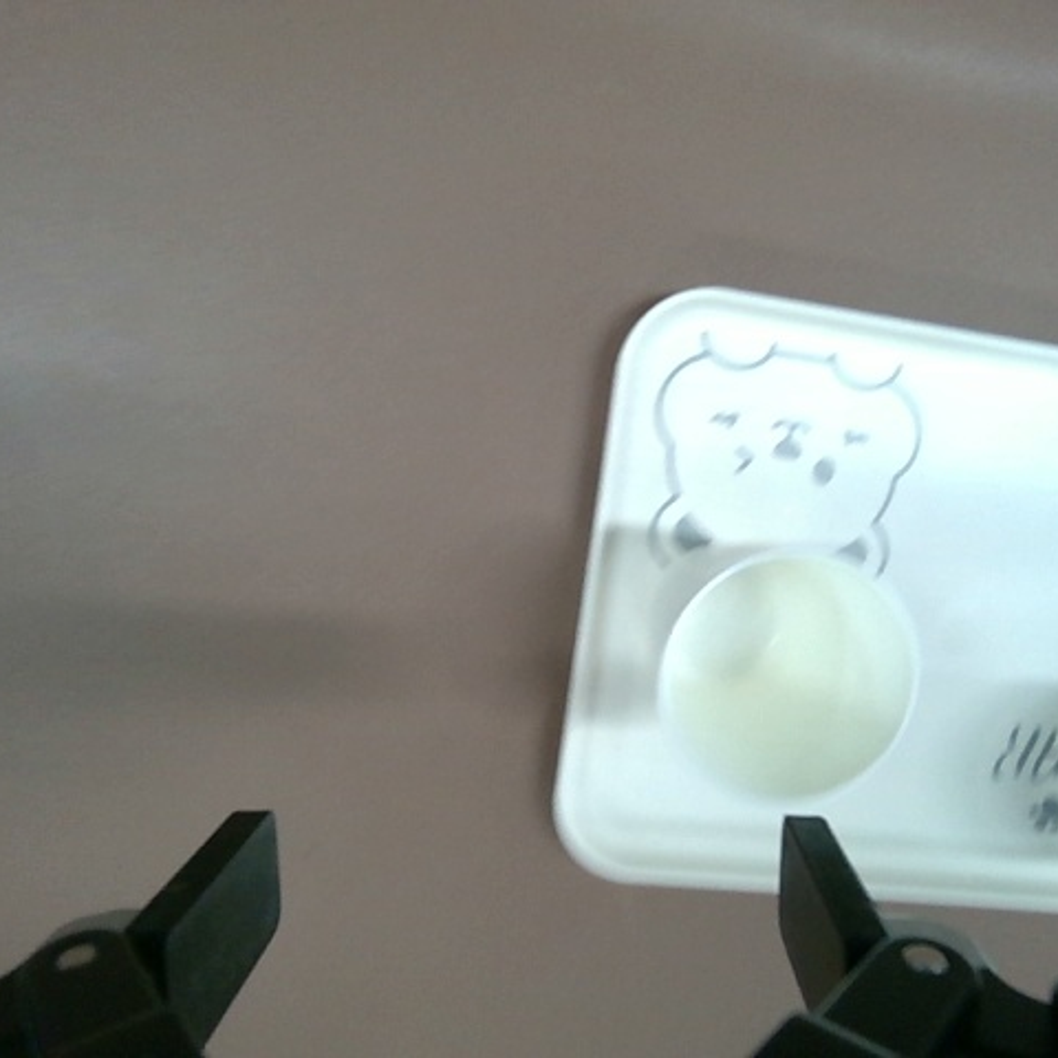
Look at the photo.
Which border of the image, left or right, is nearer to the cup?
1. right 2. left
1
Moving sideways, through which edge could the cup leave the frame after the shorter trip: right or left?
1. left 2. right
2
